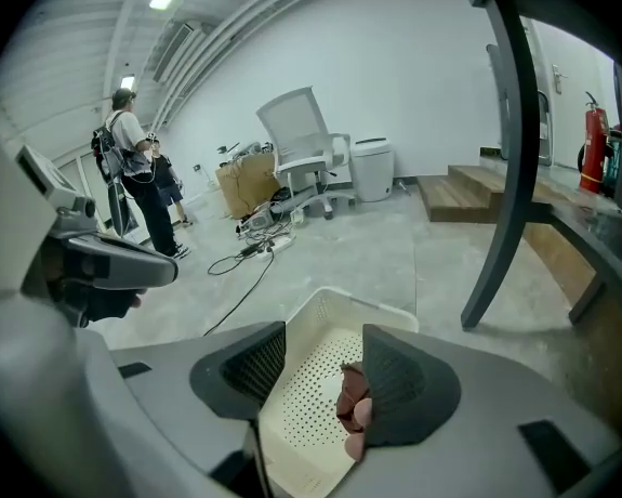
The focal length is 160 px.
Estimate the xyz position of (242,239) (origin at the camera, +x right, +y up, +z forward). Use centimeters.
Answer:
(-55.3, 7.2, 128.4)

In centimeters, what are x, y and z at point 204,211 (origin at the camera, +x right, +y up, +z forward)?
(-199.1, 68.1, 276.2)

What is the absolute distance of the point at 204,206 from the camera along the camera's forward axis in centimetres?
272.7

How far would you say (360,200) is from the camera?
1.382 metres

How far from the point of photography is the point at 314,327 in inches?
16.26

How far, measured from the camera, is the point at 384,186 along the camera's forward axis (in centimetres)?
122.8

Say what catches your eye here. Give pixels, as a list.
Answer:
- basket (302, 405)
- standing person (140, 173)
- towel (355, 397)

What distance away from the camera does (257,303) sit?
2.080 feet

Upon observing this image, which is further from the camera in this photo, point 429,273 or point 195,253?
point 195,253

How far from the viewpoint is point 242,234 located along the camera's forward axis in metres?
1.291

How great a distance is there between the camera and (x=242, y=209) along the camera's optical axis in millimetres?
1762

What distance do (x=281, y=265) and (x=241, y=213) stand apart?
1.296 meters

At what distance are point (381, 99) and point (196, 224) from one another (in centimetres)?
325.1

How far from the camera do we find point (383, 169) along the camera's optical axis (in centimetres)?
114.6

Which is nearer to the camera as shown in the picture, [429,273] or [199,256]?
[429,273]

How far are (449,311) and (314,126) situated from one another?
1.180 m

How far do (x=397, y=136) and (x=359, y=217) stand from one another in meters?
1.054

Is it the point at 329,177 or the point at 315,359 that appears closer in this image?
the point at 315,359
